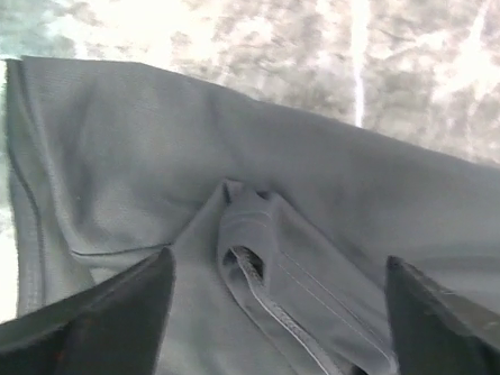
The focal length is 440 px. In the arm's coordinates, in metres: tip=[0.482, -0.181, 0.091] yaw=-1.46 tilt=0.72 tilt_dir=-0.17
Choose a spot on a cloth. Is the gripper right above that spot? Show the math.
Cloth: at (281, 208)
Where the gripper would land: (258, 231)
Gap right in the image ≈ 0.015 m
Gap up in the image ≈ 0.006 m
Image right, in the arm's axes = (cos(yaw), sin(yaw)) = (cos(-1.46), sin(-1.46)) = (0.111, -0.994)
Image up, in the arm's axes = (-sin(yaw), cos(yaw)) = (0.994, 0.111)
Move = gap right · image right + gap up · image up = 0.015 · (0.111, -0.994) + 0.006 · (0.994, 0.111) = (0.008, -0.014) m
Goal = tip + move = (0.482, -0.181) + (0.008, -0.014) = (0.490, -0.195) m
Distance to move = √(0.008² + (-0.014)²) = 0.016 m
Lined up (within 0.02 m)? 0.016 < 0.02, so yes
